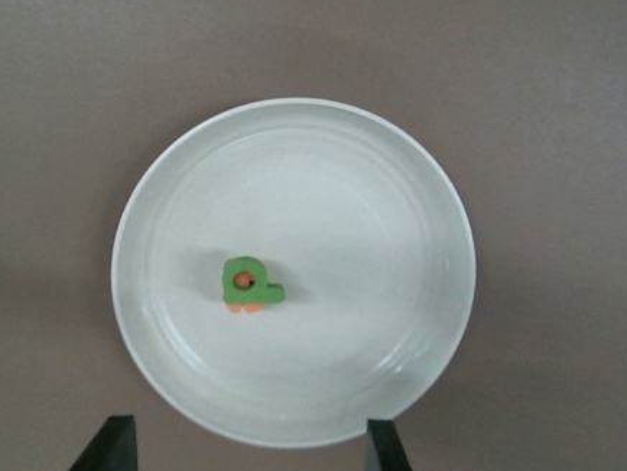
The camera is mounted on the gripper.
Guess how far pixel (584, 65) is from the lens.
31.9 cm
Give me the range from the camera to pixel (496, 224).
33.4 cm
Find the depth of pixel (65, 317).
32.4 cm
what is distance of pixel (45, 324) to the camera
32.4 cm
